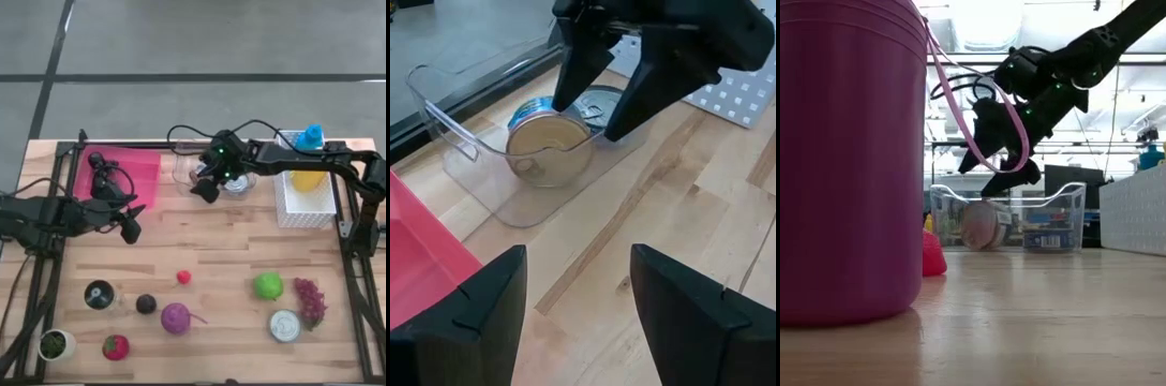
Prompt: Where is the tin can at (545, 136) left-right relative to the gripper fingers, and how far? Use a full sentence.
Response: Measured sideways from the fingers, the position of the tin can at (545, 136) is 1.5 centimeters left.

